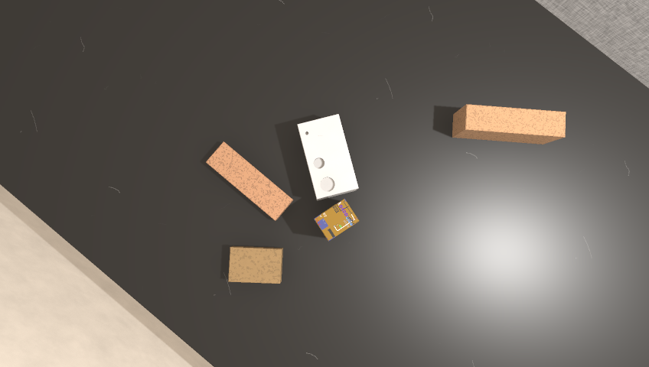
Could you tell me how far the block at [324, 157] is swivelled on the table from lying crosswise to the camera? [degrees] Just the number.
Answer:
75
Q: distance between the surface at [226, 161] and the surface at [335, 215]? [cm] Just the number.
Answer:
17.3
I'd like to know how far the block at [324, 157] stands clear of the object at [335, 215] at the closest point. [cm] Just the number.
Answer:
0.9
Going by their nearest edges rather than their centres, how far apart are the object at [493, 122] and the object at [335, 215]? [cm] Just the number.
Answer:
18.2
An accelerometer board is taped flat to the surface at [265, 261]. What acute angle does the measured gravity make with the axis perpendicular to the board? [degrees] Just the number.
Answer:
0
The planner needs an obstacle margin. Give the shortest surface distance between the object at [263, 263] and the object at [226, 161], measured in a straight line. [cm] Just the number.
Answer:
3.7
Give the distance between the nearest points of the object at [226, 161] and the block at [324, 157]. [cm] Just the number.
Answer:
3.1
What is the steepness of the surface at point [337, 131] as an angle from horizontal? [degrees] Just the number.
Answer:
0
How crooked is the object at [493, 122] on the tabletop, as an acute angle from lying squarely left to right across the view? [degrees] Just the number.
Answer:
4
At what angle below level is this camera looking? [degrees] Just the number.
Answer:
85
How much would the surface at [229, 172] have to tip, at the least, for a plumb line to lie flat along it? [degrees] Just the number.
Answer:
90
